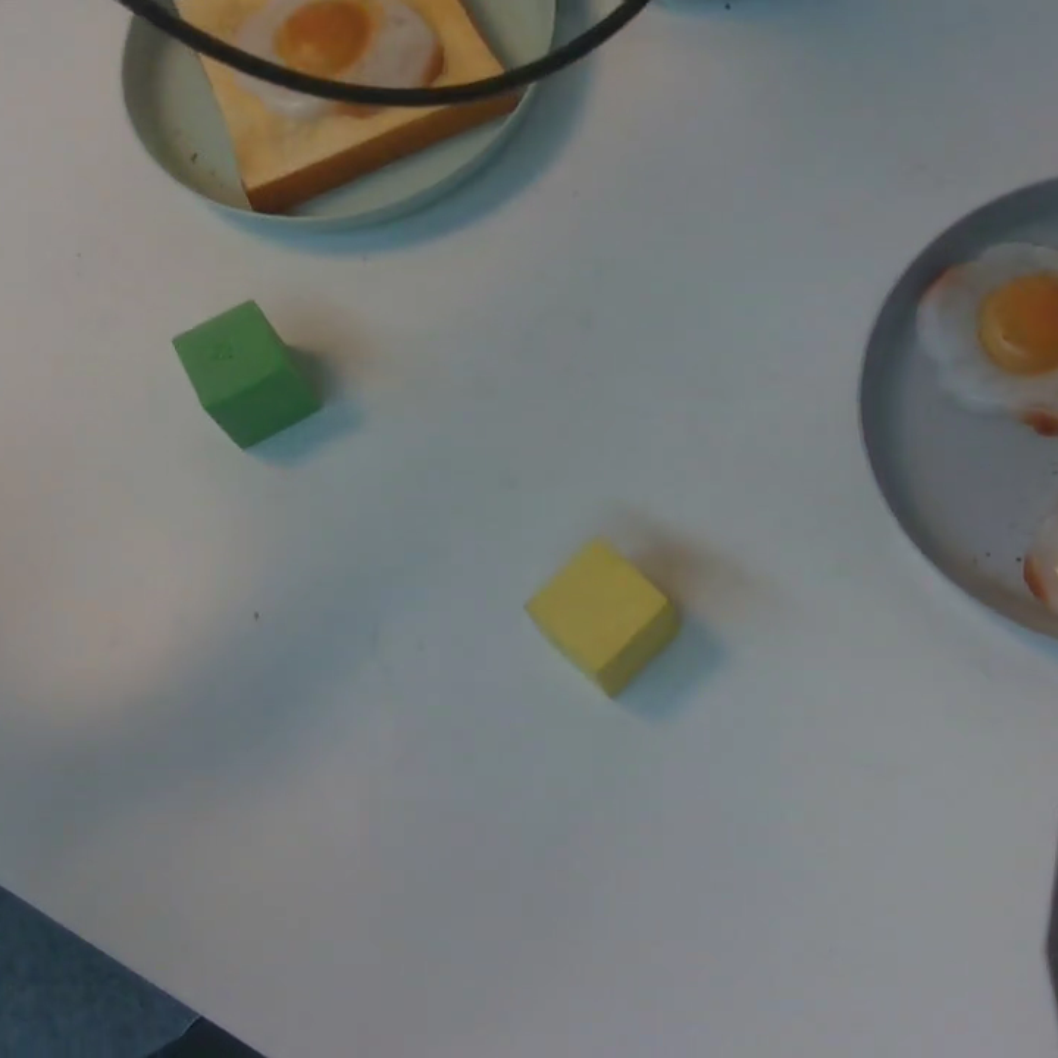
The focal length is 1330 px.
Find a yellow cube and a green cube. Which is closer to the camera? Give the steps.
Yellow cube: at (601, 612), depth ≈ 43.4 cm
Green cube: at (256, 391), depth ≈ 49.0 cm
Depths: 43.4 < 49.0
Closer: yellow cube
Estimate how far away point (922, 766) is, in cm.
43.7
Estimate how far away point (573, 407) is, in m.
0.505
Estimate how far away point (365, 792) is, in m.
0.462
